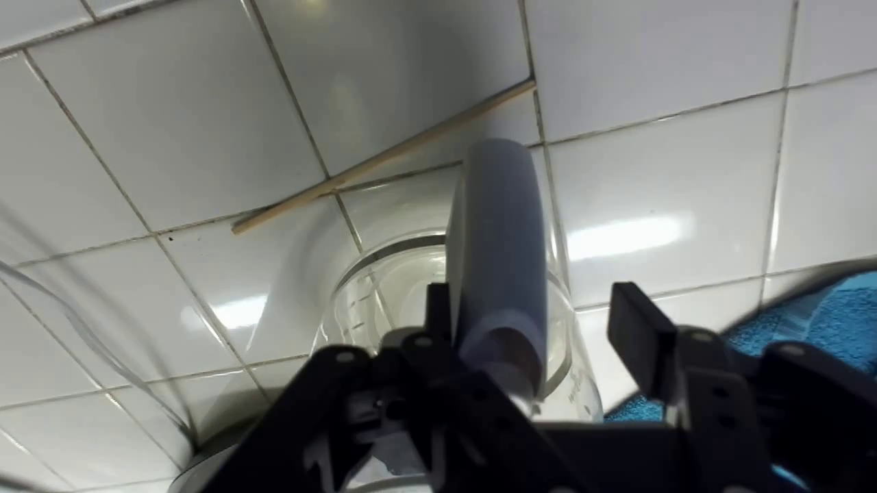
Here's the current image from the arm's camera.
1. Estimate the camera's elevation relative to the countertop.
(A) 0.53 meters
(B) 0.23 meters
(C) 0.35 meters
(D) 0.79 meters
B
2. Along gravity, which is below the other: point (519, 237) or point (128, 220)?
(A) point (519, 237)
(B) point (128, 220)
B
